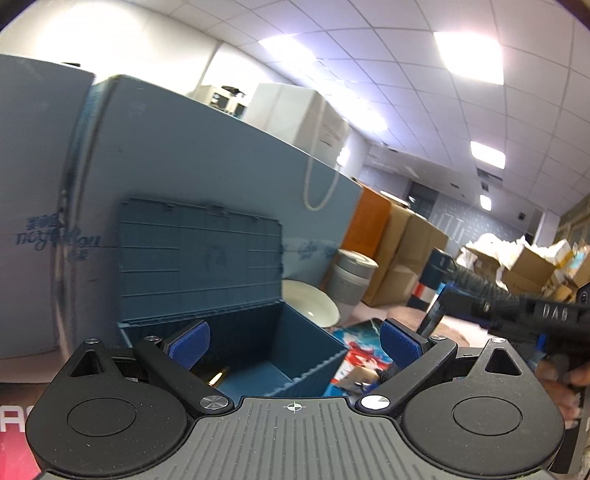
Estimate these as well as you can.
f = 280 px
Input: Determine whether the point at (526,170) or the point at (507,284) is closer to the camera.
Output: The point at (507,284), it seems.
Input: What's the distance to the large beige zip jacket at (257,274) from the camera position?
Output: I can't find the large beige zip jacket in this picture.
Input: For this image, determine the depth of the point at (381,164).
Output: About 565.0cm from the camera.
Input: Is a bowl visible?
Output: yes
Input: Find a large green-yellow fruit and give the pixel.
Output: I don't see a large green-yellow fruit.
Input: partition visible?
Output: yes
